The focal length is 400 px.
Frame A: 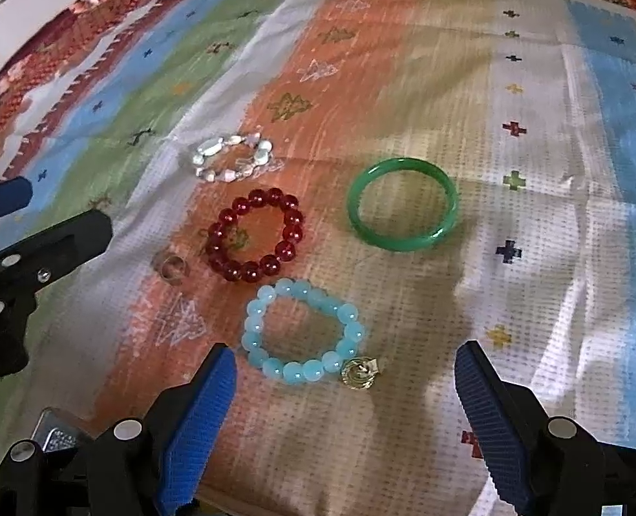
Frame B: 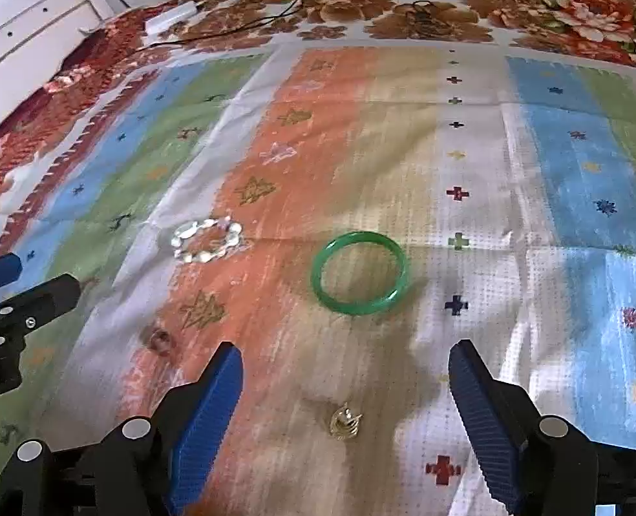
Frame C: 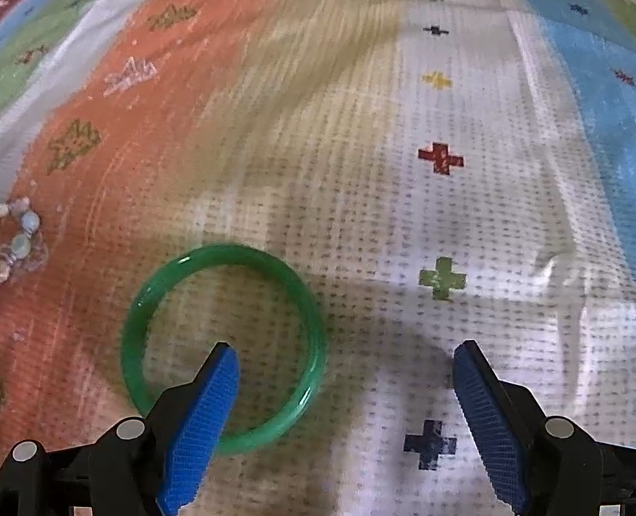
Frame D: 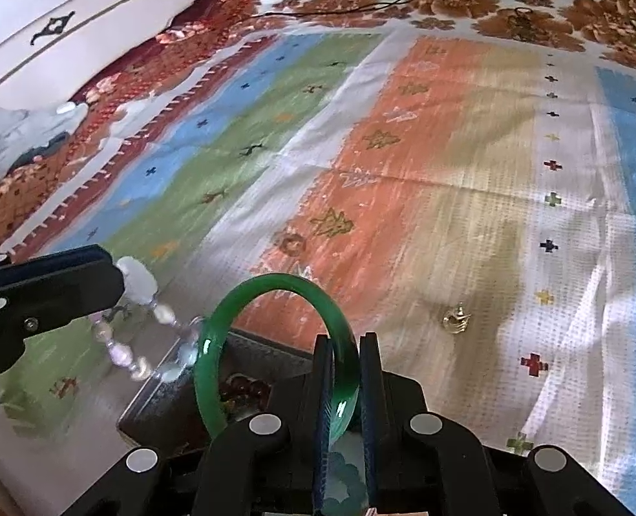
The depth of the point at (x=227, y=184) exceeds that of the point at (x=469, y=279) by 13 cm.
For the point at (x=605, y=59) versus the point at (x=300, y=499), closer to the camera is the point at (x=300, y=499).
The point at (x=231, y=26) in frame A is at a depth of 45 cm.
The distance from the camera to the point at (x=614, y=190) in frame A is 22 cm.
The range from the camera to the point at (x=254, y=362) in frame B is 27 cm.
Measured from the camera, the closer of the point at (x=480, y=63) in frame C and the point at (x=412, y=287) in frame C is the point at (x=412, y=287) in frame C.
